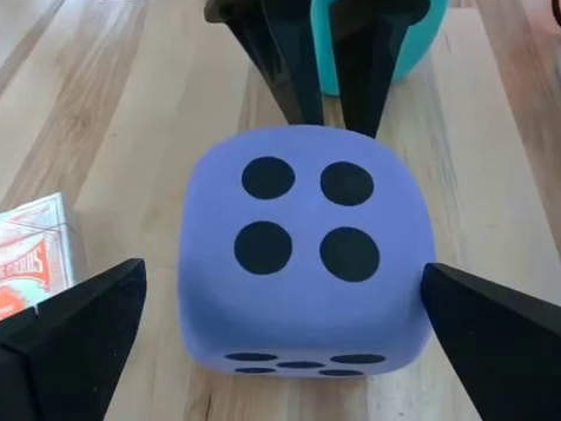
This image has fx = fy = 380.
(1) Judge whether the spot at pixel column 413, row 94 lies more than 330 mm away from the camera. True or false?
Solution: false
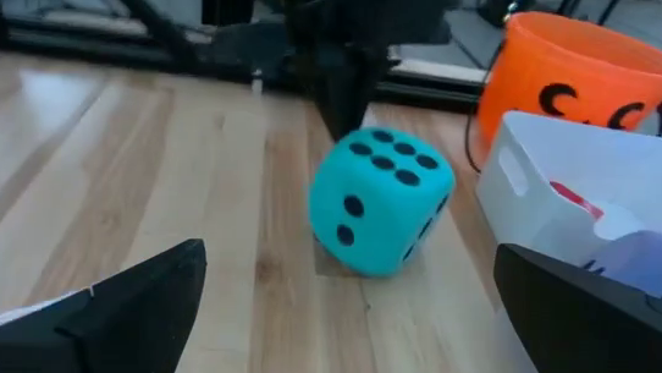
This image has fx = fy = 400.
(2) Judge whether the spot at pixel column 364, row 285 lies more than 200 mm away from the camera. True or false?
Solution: true
